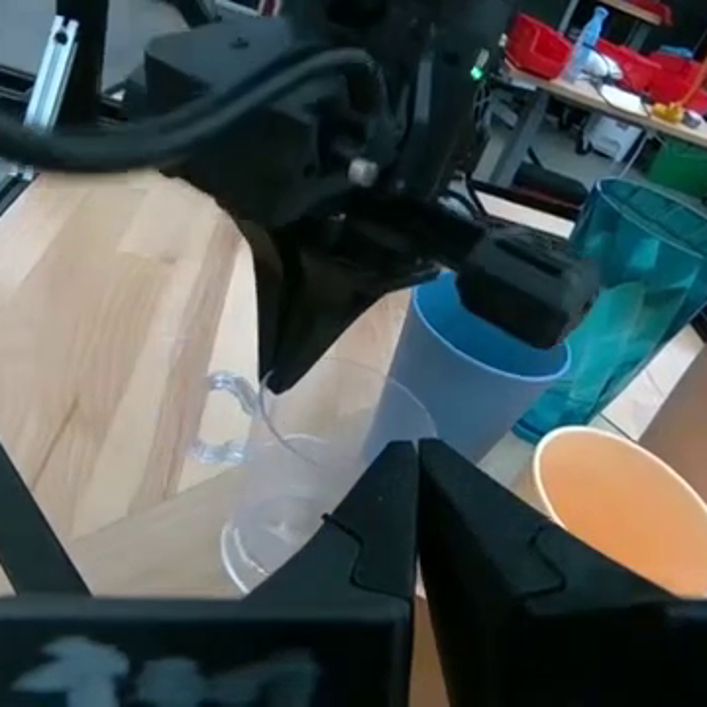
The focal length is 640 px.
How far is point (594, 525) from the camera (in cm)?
29.8
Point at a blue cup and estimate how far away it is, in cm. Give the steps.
Position in the image: (476, 376)
Edges: (411, 304), (521, 411)
Apparent size = √((521 − 411)² + (411 − 304)²) = 153 px
Real size ≈ 6.8 cm
Distance from the camera = focal length × real size ÷ apparent size = 640 × 6.8 ÷ 153 = 28.4 cm
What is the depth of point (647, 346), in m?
0.360
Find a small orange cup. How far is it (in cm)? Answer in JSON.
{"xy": [603, 488], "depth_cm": 29.1}
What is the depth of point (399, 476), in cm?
8.7
